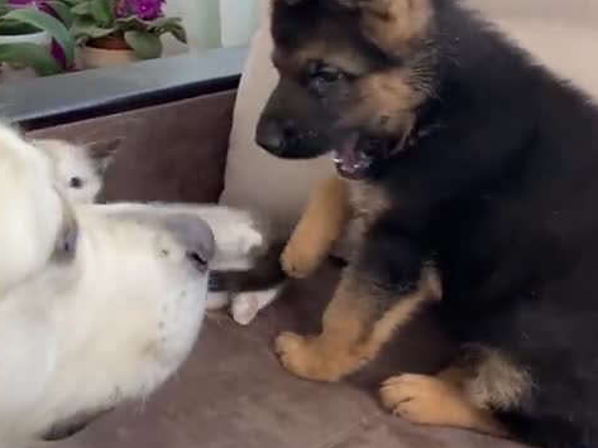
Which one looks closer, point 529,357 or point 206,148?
point 529,357

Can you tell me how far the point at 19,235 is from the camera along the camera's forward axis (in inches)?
35.1

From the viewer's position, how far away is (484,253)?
1.32m

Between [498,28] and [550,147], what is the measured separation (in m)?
0.22

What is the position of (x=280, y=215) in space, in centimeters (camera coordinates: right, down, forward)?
(-3, -1, 168)

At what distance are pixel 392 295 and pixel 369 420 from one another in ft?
0.51

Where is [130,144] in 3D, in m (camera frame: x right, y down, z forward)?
(-0.25, -0.12, 1.63)

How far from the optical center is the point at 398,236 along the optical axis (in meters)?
1.37

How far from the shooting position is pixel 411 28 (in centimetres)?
132

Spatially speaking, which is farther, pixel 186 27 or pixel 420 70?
pixel 186 27

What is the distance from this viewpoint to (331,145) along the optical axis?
4.44 feet

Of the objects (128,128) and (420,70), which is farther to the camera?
(128,128)

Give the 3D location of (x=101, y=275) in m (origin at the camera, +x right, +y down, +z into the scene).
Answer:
(-0.19, 0.05, 1.06)

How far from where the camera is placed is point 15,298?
2.99ft

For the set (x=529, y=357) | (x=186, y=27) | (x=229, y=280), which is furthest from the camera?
(x=186, y=27)

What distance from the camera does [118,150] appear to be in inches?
63.6

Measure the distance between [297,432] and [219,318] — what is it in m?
0.30

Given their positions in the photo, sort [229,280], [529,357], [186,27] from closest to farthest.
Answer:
1. [529,357]
2. [229,280]
3. [186,27]

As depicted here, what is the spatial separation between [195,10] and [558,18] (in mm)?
1122

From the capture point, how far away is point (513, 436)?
50.9 inches

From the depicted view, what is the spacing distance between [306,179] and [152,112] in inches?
10.0

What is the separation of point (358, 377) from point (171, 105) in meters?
0.55

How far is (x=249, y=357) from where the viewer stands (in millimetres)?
1433
